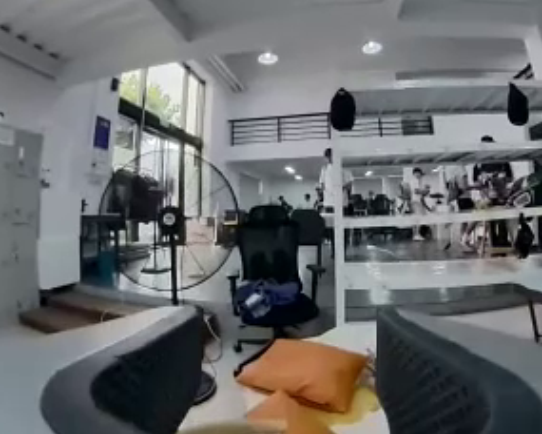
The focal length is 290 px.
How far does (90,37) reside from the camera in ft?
8.536

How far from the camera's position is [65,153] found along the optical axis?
11.233ft

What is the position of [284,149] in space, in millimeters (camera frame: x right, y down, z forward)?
(285, -1448, 6077)

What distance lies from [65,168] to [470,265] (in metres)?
4.695

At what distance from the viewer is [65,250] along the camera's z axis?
3082mm

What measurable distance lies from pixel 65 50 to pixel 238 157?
4023 millimetres

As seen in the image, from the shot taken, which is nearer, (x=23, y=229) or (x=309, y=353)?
(x=309, y=353)

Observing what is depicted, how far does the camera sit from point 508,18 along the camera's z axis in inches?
73.37

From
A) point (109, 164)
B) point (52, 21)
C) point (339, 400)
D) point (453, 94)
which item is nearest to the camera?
point (339, 400)

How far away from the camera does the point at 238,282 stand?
2270 mm

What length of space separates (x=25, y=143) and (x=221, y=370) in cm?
289.9

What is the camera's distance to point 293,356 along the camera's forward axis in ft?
5.005

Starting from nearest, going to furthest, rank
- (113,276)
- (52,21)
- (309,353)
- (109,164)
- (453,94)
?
(309,353) → (453,94) → (52,21) → (113,276) → (109,164)

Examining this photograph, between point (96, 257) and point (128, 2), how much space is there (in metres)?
3.340

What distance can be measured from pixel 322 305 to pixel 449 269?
1.016 meters

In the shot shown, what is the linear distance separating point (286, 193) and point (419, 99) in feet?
17.323

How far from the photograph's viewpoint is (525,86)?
1482mm

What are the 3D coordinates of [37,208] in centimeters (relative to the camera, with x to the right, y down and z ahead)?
(-254.9, 0.2, 269.8)

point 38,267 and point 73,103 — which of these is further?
point 73,103

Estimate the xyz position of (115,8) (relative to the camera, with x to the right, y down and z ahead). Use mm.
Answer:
(-1578, -1970, 2174)

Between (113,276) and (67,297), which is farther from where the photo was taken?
(113,276)

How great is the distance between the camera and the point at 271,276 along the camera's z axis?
238.6 centimetres

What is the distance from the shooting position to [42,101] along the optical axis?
9.817ft
